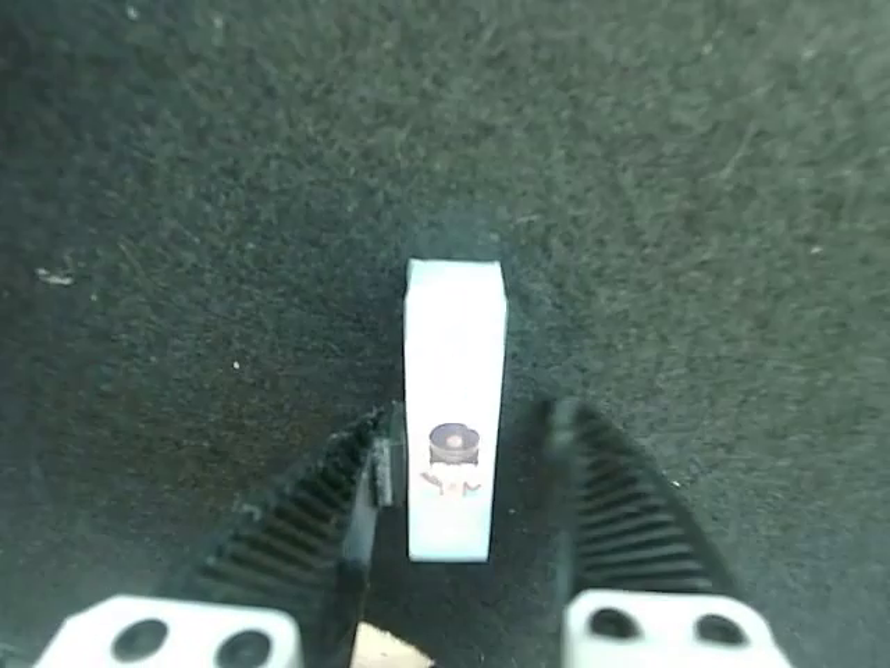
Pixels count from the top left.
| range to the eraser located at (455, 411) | 0.110 m |
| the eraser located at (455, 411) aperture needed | 0.017 m |
